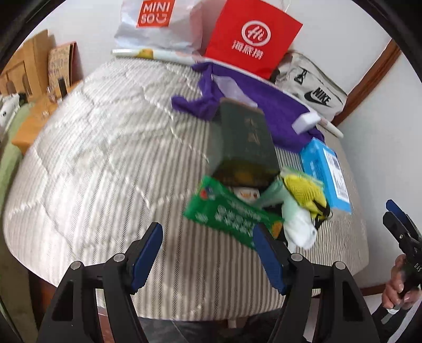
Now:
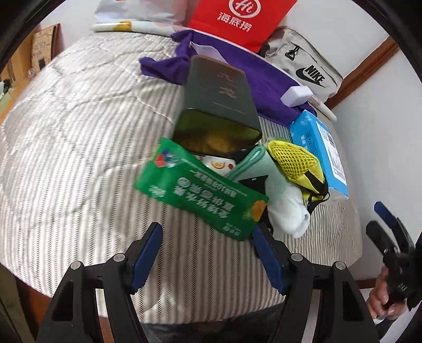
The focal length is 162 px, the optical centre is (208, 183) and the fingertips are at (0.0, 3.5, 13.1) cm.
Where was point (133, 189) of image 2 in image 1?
[182, 216]
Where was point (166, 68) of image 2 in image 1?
[197, 108]
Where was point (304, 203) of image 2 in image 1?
[312, 222]
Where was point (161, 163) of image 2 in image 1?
[205, 196]
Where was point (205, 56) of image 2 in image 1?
[231, 99]
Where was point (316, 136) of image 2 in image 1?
[323, 163]
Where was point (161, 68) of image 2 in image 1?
[192, 108]
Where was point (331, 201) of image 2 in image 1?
[337, 217]
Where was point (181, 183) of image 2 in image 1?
[219, 210]
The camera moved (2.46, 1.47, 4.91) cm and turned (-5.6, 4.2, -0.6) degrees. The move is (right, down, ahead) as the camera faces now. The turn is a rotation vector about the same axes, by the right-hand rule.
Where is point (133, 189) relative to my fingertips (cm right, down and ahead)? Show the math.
Match in image 1: (182, 216)
Lens distortion: too large to triangulate
Estimated depth ≈ 14.0 cm
Right of the camera ≈ -7.0 cm
Down from the camera ≈ 0.5 cm
Offset = (right, down, depth) - fingertips = (-7.0, 0.5, 14.0) - (0.0, 3.5, 13.1) = (-7.0, -3.0, 0.9) cm
Would the fingertips close on that exact spot? no
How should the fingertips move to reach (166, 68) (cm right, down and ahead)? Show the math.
Match in image 1: (197, 108)
Lens distortion: too large to triangulate
Estimated depth ≈ 18.0 cm
Right of the camera ≈ -5.8 cm
Down from the camera ≈ -16.1 cm
Offset = (right, down, depth) - fingertips = (-5.8, -16.1, 18.0) - (0.0, 3.5, 13.1) = (-5.8, -19.6, 4.9) cm
Would the fingertips close on that exact spot? no
